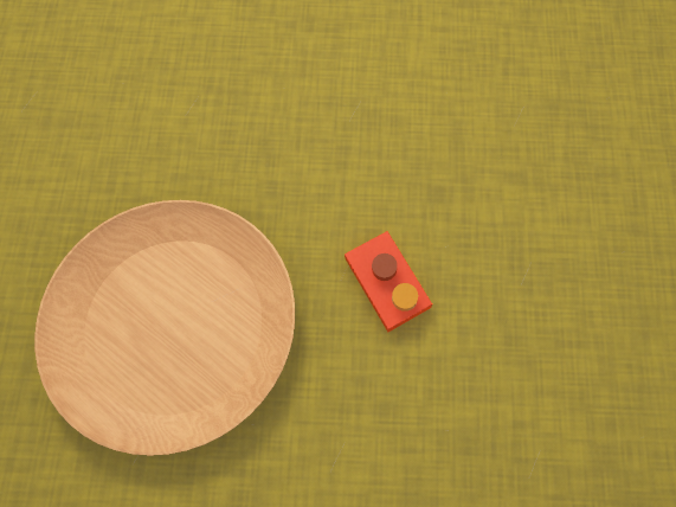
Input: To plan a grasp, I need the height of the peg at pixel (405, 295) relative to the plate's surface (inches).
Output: 0.4 inches
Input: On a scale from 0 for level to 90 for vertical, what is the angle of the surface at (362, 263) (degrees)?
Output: 0 deg
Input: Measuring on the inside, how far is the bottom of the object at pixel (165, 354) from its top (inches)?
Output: 0.9 inches
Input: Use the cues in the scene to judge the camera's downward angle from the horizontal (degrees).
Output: 72 deg
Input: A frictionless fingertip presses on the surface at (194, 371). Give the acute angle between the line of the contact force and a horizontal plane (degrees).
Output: 90 deg
